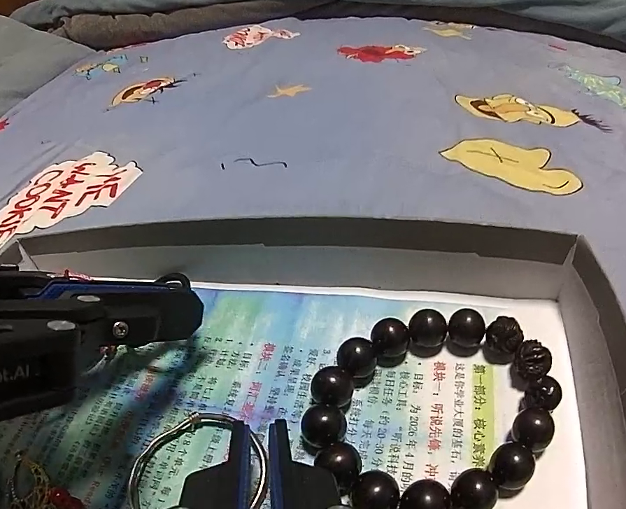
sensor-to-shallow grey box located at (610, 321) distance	118mm
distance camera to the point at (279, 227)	179mm
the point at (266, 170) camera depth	295mm
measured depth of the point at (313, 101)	415mm
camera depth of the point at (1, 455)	130mm
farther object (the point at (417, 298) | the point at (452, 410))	The point at (417, 298)
